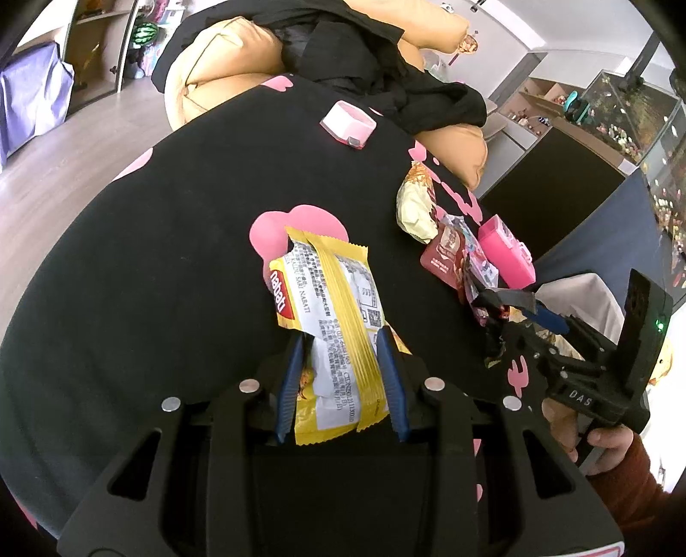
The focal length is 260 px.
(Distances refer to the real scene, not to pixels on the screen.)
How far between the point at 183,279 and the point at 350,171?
0.655ft

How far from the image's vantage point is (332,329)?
120 millimetres

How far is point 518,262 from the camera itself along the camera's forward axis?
329 millimetres

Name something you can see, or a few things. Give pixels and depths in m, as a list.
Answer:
- yellow Nabati wrapper [330,300]: 0.127 m

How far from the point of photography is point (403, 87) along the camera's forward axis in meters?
0.559

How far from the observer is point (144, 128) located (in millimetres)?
837

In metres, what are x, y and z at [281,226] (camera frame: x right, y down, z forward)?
(-0.038, -0.031, 0.164)

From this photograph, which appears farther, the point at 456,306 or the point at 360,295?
the point at 456,306

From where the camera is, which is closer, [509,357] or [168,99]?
[509,357]

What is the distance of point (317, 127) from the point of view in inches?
10.91

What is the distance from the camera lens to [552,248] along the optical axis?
0.476 m

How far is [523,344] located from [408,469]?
0.417 ft

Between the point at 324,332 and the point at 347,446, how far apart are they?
0.198 feet

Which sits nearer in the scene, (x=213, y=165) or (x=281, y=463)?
(x=281, y=463)

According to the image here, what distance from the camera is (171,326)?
0.320 ft

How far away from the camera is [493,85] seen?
109.25 inches

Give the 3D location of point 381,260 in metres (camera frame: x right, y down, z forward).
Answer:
(0.032, -0.010, 0.203)

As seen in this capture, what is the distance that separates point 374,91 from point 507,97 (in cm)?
353.7
